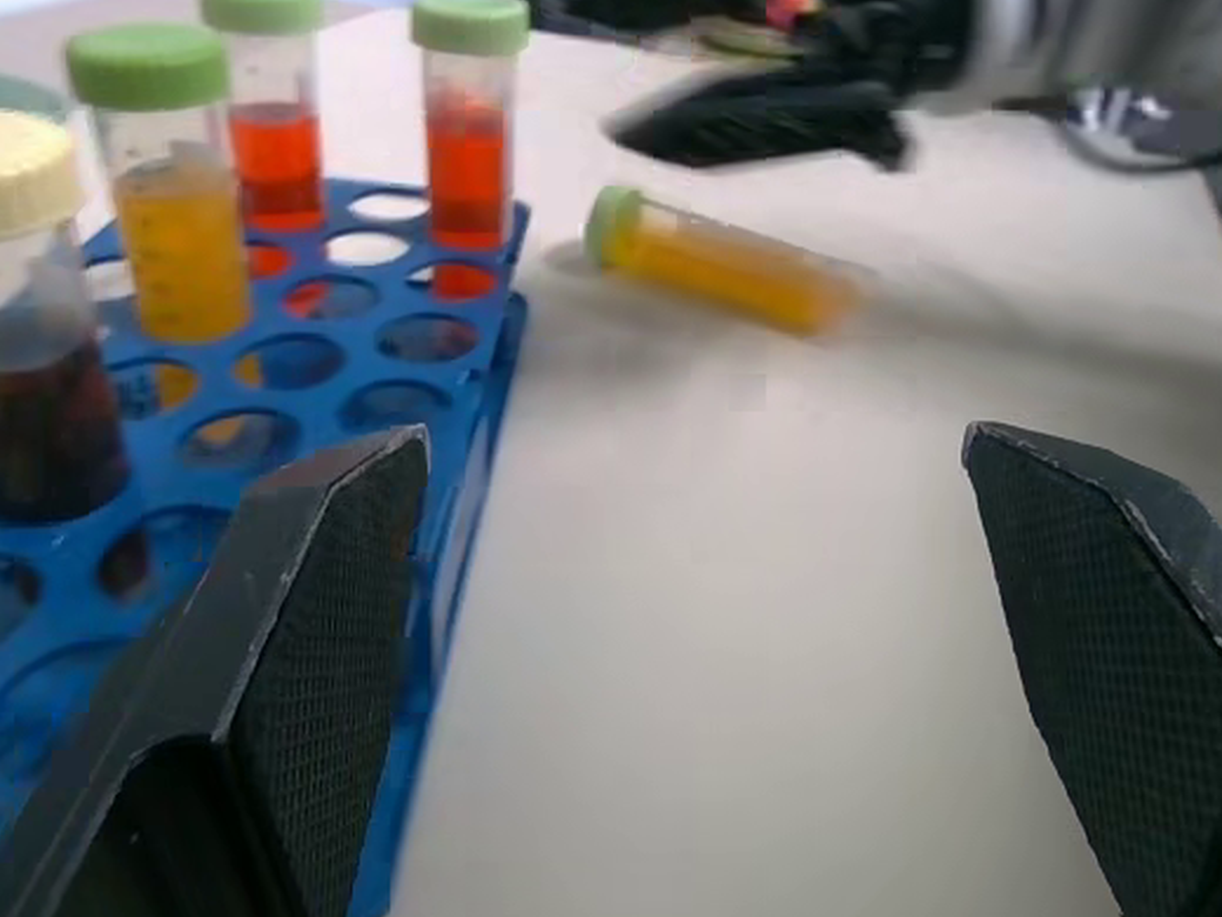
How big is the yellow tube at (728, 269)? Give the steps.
Actual span ≈ 11.0 cm
Edges: (587, 218), (843, 312)
Apparent span = √((843 - 587)² + (312 - 218)²) = 273 px
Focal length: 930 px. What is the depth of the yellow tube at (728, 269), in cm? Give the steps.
Depth = focal length · actual span / apparent span = 930 · 11.0 / 273 = 37.5 cm
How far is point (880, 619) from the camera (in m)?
0.239
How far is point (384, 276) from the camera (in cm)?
28.9
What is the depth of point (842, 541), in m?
0.262
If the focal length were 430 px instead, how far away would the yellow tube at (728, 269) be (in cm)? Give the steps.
Depth = focal length · actual span / apparent span = 430 · 11.0 / 273 = 17.3 cm
